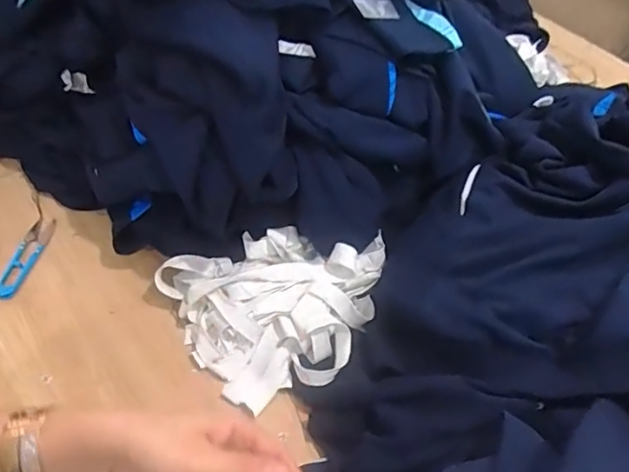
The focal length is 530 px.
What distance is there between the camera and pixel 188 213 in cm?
56.6

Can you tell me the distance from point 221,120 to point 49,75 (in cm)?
28.3

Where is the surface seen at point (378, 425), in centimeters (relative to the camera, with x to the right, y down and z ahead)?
(5.8, 17.4, 49.0)

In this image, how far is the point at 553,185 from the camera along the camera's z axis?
0.599m

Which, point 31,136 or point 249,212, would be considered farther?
point 31,136

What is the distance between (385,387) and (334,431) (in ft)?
0.216

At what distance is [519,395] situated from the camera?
480 mm

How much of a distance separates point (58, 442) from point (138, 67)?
36.3cm

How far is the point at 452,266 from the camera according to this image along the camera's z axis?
1.843 ft

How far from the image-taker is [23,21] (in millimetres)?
599

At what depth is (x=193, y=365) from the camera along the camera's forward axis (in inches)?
22.18

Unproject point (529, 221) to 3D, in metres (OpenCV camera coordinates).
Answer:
(0.229, -0.016, 0.582)

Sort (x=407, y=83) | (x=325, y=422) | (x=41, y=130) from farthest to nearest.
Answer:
(x=41, y=130) → (x=407, y=83) → (x=325, y=422)

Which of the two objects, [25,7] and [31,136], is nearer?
[25,7]

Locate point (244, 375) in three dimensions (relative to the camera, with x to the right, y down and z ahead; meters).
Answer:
(-0.074, 0.148, 0.558)

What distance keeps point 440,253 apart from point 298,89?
230 mm

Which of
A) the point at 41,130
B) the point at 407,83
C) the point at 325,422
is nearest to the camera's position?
the point at 325,422

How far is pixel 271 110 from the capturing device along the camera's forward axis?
48.4 cm

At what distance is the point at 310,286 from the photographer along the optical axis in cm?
58.4

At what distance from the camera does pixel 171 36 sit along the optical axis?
1.716ft

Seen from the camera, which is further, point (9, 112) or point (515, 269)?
point (9, 112)

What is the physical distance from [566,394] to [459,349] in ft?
0.306

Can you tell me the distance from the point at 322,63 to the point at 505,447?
386mm
